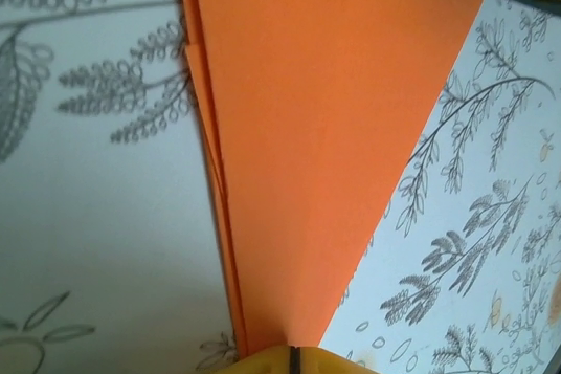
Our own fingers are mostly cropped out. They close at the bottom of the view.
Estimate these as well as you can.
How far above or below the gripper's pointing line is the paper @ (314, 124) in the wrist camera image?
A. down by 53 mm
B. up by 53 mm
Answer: B.
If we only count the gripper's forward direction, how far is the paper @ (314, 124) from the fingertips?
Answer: 15 mm.
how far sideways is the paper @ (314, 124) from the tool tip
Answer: Right by 4 mm.
